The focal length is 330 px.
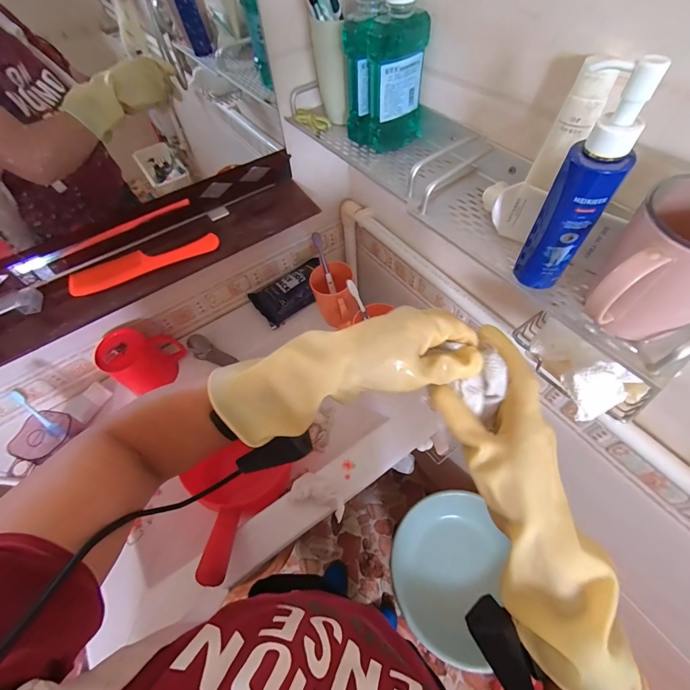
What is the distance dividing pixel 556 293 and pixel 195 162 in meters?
2.34

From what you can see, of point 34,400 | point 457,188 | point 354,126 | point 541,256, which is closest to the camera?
point 541,256

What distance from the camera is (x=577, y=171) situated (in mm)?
237

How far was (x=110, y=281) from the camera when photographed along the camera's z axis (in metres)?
0.49

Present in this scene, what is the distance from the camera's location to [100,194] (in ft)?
2.96

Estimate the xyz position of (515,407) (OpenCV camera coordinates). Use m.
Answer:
(0.139, 0.051, 0.270)

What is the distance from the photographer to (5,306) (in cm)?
46.0

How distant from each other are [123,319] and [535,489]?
65.2cm

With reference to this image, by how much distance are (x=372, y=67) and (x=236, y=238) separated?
0.29 m

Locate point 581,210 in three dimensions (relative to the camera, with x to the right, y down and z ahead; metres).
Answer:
(0.177, -0.101, 0.248)

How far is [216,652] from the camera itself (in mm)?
201

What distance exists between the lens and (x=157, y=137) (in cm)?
224.6

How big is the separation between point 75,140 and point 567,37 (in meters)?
0.83

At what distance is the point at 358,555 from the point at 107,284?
117.9 cm

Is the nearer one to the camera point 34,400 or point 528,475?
point 528,475

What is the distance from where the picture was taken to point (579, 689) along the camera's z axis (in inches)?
8.31

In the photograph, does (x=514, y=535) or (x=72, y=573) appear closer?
(x=72, y=573)

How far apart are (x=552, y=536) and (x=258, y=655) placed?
0.708 ft

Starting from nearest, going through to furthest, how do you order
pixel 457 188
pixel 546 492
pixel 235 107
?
1. pixel 546 492
2. pixel 457 188
3. pixel 235 107

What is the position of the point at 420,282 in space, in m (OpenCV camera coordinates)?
(0.152, -0.126, 0.666)

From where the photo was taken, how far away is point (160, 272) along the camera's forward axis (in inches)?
19.62

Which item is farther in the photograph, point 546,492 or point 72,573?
point 546,492

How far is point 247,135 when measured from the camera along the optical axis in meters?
1.13
